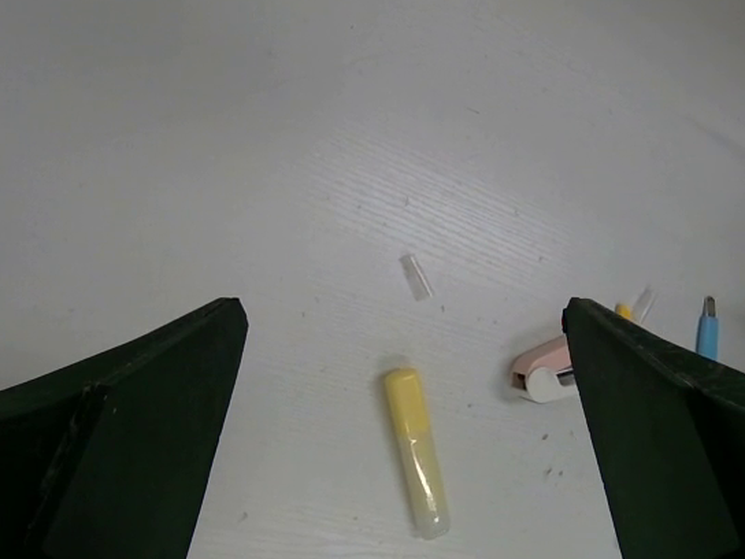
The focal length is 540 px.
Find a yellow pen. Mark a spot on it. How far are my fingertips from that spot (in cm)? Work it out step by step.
Where the fingertips would meet: at (404, 308), depth ≈ 14.9 cm
Yellow pen: at (415, 467), depth ≈ 35.9 cm
Forward = object depth - fingertip depth = 35.9 - 14.9 = 21.0 cm
Right of the fingertips ≈ -0.1 cm
Down from the fingertips ≈ 13.0 cm
Distance = √(forward² + right² + down²) = √(21.0² + (-0.1)² + 13.0²) = 24.7 cm
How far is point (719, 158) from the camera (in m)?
0.488
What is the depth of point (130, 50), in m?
0.315
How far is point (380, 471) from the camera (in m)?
0.360
